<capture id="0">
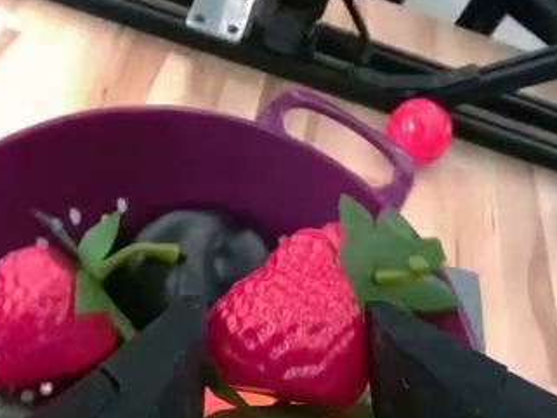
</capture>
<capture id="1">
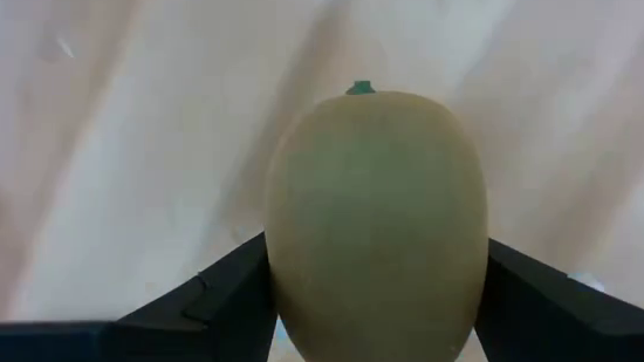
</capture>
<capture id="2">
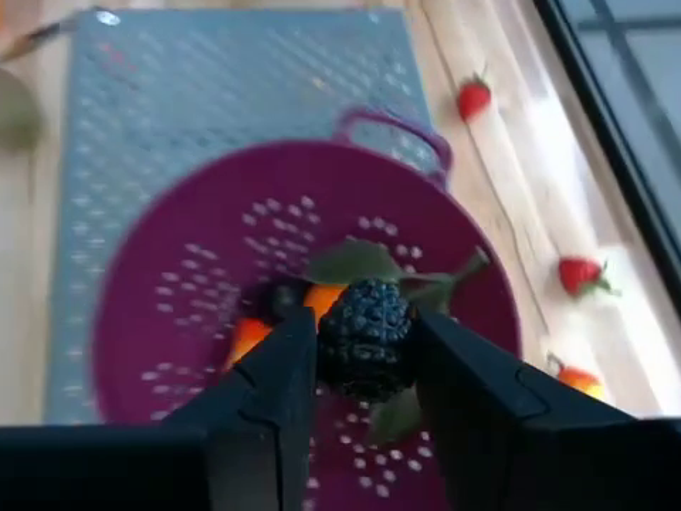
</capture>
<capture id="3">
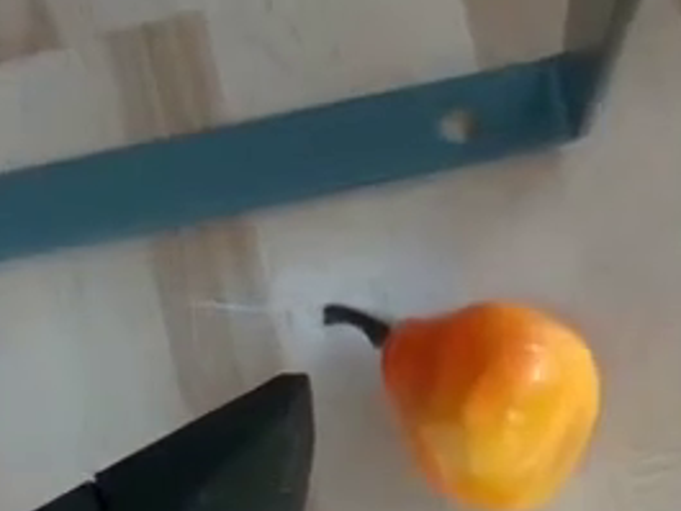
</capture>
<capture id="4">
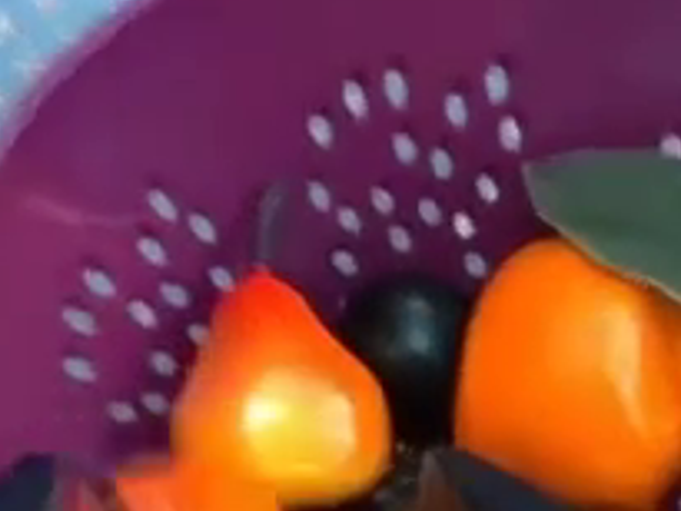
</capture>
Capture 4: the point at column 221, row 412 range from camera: 0.142 m
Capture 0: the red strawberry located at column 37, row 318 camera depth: 0.129 m
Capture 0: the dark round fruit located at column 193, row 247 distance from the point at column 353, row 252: 0.045 m
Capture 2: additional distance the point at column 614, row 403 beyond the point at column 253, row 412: 0.322 m
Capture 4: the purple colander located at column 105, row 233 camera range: 0.151 m
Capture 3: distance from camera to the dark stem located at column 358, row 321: 0.144 m
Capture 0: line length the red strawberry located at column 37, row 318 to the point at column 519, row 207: 0.477 m
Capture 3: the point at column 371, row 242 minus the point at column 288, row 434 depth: 0.049 m
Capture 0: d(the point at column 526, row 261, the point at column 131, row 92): 0.356 m
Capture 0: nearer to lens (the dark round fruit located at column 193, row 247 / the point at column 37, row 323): The point at column 37, row 323
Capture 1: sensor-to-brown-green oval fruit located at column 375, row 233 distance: 0.075 m
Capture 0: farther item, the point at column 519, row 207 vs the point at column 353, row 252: The point at column 519, row 207
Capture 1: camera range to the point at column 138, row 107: 0.114 m
